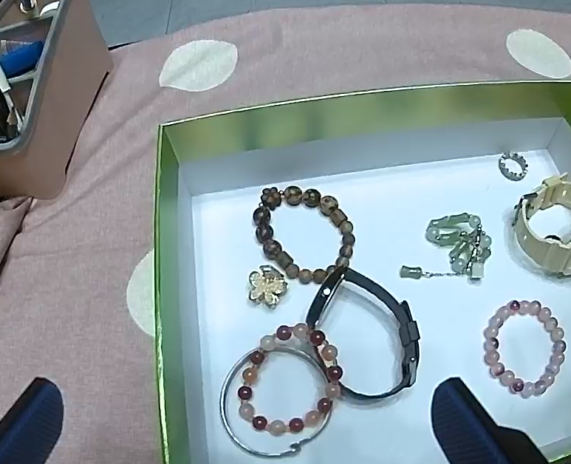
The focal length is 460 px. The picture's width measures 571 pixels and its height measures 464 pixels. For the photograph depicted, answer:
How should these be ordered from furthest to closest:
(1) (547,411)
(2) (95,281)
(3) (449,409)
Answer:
(2) (95,281), (1) (547,411), (3) (449,409)

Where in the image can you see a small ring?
[513,166]

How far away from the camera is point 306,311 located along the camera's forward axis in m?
0.26

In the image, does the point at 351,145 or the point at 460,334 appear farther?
the point at 351,145

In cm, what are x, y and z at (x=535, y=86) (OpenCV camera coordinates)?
(16.0, -9.2, 24.7)

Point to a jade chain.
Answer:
(456, 247)

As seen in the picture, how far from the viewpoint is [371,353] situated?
9.52 inches

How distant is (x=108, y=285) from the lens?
0.895 feet

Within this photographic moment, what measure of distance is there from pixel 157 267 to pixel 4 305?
0.16m

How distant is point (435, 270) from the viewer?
0.27 meters

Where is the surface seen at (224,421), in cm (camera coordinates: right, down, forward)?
(-3.1, 10.0, 22.3)

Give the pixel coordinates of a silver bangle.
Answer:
[283,389]

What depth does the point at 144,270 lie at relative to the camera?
0.28 m

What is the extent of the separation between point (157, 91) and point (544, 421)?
36.9 centimetres

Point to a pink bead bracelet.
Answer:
[524,349]

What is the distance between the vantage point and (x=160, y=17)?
116.7 cm

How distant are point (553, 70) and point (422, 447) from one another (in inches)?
13.84

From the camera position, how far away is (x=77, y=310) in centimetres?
26.5

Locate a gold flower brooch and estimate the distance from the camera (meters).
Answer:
[268,286], 0.254 meters

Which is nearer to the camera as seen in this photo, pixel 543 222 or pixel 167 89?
pixel 543 222

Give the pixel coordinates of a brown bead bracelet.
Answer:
[303, 234]

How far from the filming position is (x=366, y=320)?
25.2 centimetres

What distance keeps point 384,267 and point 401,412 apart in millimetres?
86
